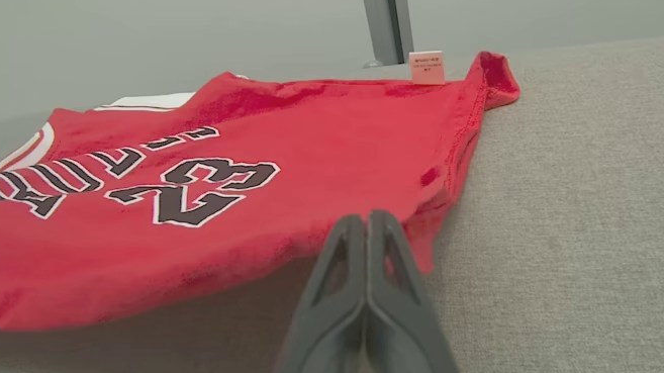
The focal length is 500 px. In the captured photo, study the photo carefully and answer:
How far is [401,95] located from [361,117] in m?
0.046

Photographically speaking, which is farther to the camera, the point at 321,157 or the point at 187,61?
the point at 187,61

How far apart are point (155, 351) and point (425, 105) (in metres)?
0.245

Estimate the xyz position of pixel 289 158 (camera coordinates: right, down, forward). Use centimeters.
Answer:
(-2.9, -1.9, 33.5)

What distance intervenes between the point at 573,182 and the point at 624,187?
0.026 m

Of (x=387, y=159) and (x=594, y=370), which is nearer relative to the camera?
(x=594, y=370)

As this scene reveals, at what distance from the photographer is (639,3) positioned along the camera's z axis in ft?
2.263

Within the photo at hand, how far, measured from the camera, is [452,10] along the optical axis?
760 mm

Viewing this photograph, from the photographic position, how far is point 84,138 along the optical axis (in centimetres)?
42.6

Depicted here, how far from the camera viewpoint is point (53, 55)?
97.5cm

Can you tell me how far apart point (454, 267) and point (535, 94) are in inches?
7.46

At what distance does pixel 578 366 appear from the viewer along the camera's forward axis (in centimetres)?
19.5

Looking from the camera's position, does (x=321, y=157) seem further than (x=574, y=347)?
Yes

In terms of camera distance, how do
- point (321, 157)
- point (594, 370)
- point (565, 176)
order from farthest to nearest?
point (321, 157), point (565, 176), point (594, 370)

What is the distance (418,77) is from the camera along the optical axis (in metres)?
0.395

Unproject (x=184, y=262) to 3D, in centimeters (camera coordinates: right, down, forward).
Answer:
(-5.6, 2.8, 19.1)

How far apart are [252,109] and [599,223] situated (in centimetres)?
28.9

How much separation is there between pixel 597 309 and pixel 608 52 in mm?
299

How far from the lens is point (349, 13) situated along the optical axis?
79.9 cm

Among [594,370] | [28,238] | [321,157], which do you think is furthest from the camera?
[321,157]

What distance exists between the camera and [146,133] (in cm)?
42.2

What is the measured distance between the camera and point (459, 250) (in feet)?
0.829

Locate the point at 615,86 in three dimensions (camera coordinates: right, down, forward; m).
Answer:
(0.209, -0.074, 0.356)
